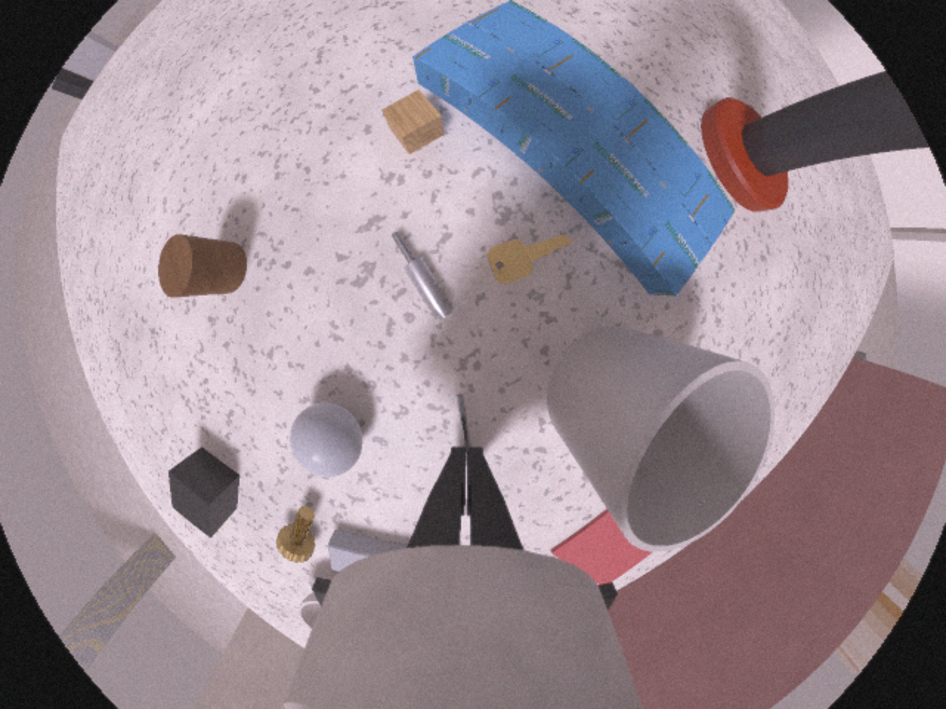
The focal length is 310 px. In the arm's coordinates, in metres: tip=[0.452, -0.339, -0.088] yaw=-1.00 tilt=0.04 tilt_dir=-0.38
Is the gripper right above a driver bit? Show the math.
Driver bit: at (463, 421)
Where the gripper would land: (466, 452)
Offset right in the picture ≈ -0.002 m
Offset up in the picture ≈ 0.019 m
Picture right, in the arm's axes = (cos(yaw), sin(yaw)) = (cos(-1.00), sin(-1.00)) = (0.540, -0.841)
Picture up, in the arm's axes = (-sin(yaw), cos(yaw)) = (0.841, 0.540)
Move = offset right * picture right + offset up * picture up = -0.002 * (0.540, -0.841) + 0.019 * (0.841, 0.540) = (0.015, 0.012) m
Target = tip + move = (0.452, -0.339) + (0.015, 0.012) = (0.467, -0.327) m
Distance to move = sqrt(0.015^2 + 0.012^2) = 0.019 m
Lined up (within 0.02 m)? 0.019 < 0.02, so yes
